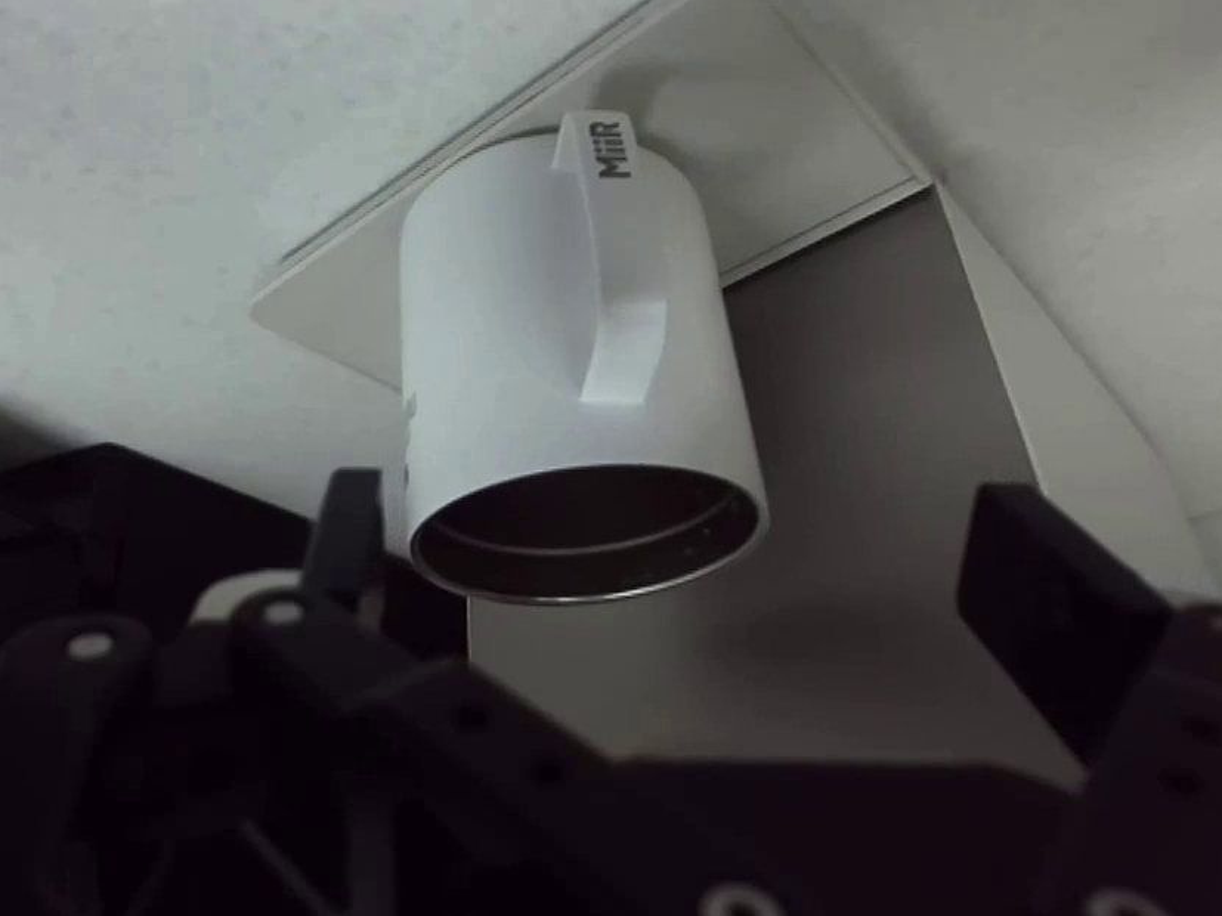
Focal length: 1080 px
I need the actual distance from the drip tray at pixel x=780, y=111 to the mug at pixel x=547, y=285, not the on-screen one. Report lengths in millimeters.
85
